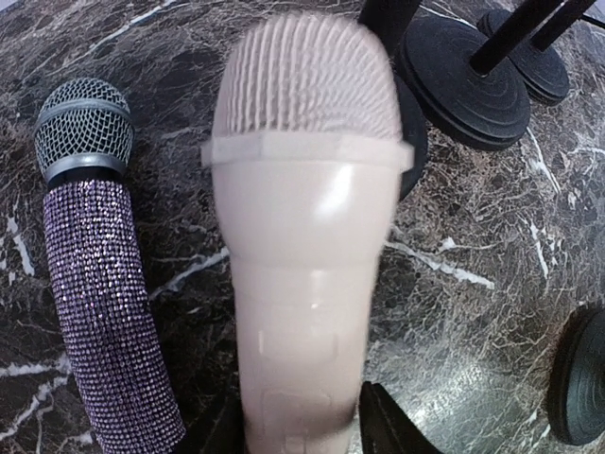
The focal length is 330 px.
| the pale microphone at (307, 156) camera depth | 2.5 inches |
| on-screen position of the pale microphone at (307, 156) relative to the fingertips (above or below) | above |
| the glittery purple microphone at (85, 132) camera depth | 4.3 inches |
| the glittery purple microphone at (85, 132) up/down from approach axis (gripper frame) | 3.1 inches up |
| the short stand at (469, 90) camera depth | 7.0 inches |
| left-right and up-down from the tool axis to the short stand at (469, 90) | 4.3 inches right, 3.8 inches up |
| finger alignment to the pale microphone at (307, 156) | 0.0 inches right, 2.9 inches up |
